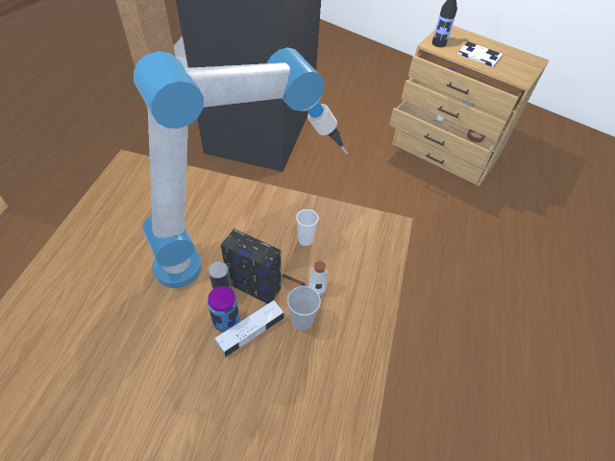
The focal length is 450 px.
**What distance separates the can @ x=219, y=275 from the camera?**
3.9 feet

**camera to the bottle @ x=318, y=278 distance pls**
4.0 feet

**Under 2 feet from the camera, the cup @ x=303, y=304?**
No

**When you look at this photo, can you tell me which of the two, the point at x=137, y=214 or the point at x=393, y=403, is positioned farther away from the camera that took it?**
The point at x=393, y=403

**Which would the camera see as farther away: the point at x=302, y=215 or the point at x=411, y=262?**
The point at x=411, y=262

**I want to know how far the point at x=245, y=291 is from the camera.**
4.2 feet

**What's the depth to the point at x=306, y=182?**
8.6 feet

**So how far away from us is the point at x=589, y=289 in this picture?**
7.4 feet

